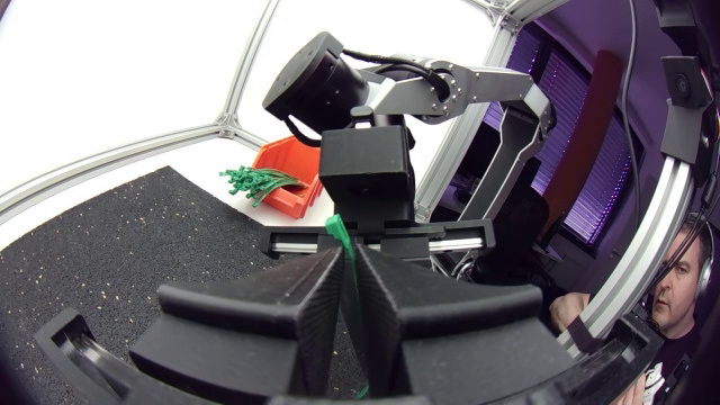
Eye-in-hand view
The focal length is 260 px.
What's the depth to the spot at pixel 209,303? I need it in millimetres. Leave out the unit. 37
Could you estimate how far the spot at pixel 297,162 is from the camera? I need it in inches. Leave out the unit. 28.1
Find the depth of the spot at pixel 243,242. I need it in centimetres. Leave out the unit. 41.0
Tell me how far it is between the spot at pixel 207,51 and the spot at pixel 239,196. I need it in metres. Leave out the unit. 0.439
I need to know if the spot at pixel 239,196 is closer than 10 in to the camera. Nope.
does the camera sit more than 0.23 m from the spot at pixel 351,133 Nope.
